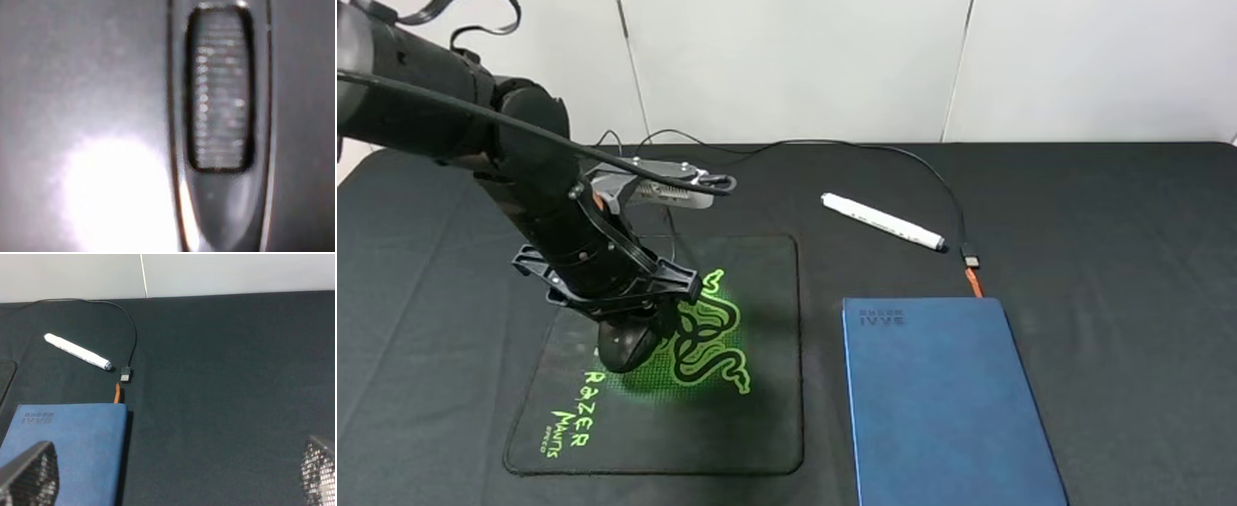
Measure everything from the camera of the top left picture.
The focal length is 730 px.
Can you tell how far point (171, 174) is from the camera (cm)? Around 8.9 centimetres.
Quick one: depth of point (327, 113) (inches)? It's 3.5 inches away.
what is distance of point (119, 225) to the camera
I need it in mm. I'd say 89 millimetres.
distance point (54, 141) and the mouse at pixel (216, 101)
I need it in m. They're about 0.020 metres apart.
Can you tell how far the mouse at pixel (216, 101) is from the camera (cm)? Roughly 9.0 centimetres.
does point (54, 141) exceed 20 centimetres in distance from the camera no
